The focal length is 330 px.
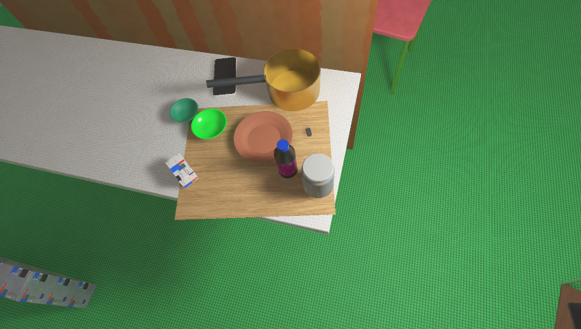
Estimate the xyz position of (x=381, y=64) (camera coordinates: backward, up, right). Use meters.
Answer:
(-2.218, 0.666, 0.607)

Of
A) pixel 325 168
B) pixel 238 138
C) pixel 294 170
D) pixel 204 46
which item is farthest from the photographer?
pixel 204 46

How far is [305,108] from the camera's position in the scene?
3.390ft

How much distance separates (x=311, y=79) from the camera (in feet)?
3.54

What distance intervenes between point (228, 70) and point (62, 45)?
675 millimetres

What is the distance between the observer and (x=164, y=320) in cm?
162.2

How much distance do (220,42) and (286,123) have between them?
652 mm

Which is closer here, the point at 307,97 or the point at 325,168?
the point at 325,168

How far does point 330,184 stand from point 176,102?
56.3cm

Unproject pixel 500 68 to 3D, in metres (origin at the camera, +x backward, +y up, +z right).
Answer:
(-2.123, 0.611, 1.333)

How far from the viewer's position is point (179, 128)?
3.419 feet

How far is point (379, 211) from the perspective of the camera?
177.4cm

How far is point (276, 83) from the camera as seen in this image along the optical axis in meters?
1.08

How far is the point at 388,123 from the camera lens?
6.593 ft

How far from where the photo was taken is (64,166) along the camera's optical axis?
101.5 cm

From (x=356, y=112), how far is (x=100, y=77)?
1.09m

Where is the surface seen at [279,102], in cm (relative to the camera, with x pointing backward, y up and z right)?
(-101.2, 18.8, -3.4)

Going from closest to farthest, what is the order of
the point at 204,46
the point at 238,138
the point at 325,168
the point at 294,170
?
the point at 325,168 < the point at 294,170 < the point at 238,138 < the point at 204,46

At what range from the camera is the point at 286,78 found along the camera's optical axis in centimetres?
109.0

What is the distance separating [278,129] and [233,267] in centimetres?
97.9

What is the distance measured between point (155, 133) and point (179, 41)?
0.64 m

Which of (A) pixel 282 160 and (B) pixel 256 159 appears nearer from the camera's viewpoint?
(A) pixel 282 160

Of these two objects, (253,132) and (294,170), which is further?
(253,132)
